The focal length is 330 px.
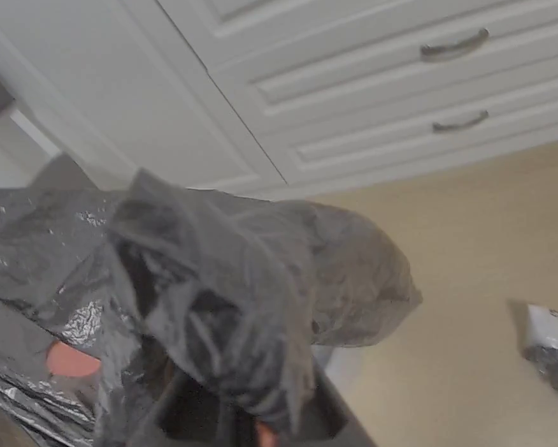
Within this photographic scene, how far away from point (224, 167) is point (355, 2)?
1.555 ft

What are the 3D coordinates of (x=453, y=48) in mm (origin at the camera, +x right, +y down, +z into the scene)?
(282, -256, 437)

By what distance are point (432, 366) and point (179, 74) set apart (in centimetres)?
69.2

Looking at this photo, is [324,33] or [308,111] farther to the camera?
[308,111]

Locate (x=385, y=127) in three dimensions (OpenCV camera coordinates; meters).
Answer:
(0.211, -0.180, 0.613)

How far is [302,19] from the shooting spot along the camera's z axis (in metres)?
0.421

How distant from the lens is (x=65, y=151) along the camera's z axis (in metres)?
0.755

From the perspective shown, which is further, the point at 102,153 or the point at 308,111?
the point at 102,153

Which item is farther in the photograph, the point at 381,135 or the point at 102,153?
the point at 102,153

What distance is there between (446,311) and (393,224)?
216 mm

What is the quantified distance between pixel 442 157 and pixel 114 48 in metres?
0.702

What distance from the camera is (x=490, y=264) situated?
0.600 meters

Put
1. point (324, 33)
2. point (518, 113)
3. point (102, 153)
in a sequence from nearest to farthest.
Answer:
point (324, 33) < point (518, 113) < point (102, 153)

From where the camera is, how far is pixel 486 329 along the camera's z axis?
557mm

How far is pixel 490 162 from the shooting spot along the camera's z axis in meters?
0.684

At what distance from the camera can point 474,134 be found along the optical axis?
0.609m

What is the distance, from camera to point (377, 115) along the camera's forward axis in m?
0.585

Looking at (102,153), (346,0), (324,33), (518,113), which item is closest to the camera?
(346,0)

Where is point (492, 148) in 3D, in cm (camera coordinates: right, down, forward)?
(47.1, -14.1, 64.7)

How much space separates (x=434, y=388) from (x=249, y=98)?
2.026 feet

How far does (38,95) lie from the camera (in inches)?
22.67

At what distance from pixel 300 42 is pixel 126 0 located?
0.286m

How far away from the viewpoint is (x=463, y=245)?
25.27 inches
